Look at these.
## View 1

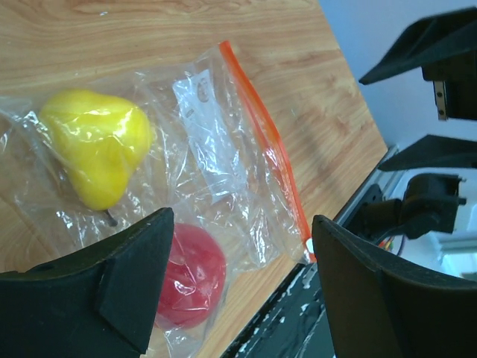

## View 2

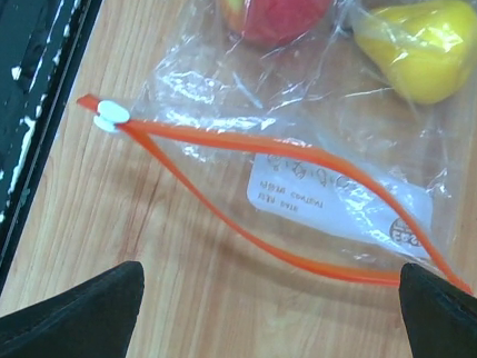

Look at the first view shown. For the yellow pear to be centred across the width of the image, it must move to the right.
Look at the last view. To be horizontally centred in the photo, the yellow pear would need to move left.
